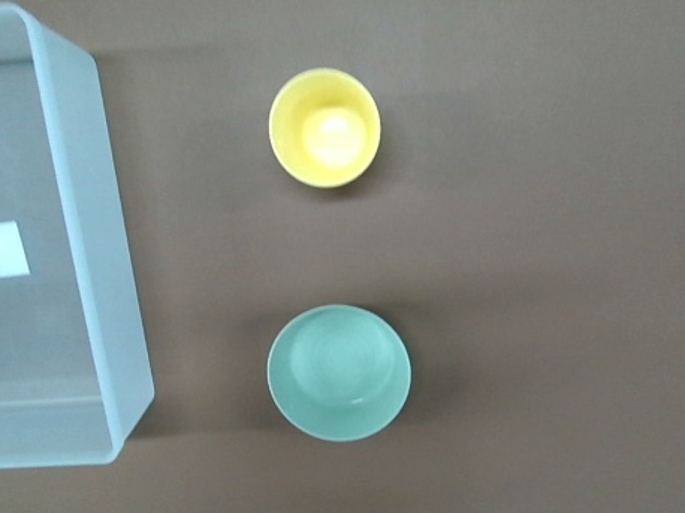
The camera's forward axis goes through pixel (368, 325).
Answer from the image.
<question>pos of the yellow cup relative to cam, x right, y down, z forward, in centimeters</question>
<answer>(-3.4, -16.6, 46.3)</answer>
